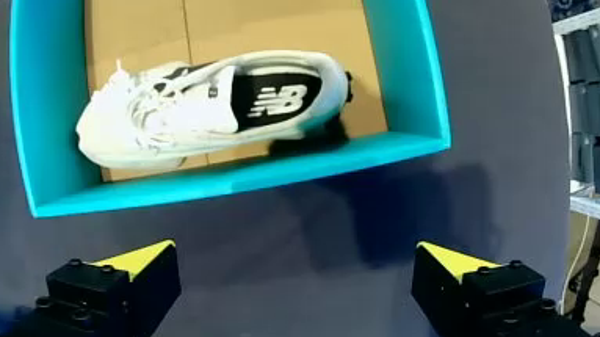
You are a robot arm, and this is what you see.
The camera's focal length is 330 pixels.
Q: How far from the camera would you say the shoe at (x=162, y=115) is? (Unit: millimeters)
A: About 271 millimeters.
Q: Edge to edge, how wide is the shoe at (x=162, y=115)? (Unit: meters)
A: Something like 0.07 meters.
